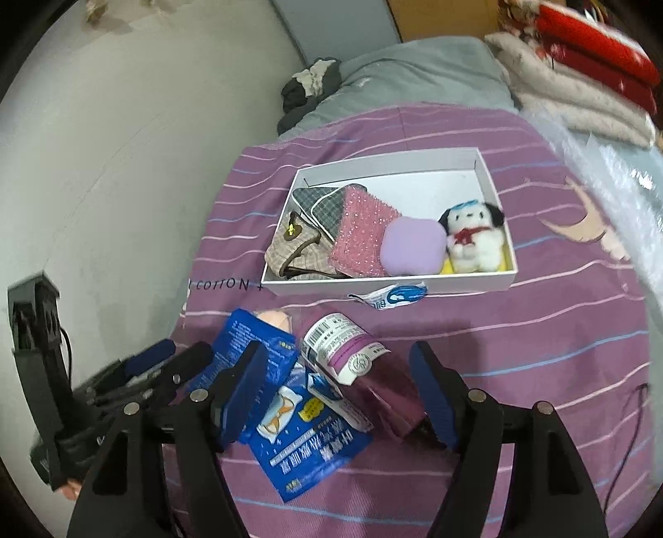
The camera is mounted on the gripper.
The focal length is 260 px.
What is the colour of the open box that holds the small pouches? The open box is white.
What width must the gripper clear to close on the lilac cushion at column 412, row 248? Roughly 6.2 cm.
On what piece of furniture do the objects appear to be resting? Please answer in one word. Bed
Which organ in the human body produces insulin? The pancreas
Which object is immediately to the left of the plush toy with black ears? A rounded lilac item
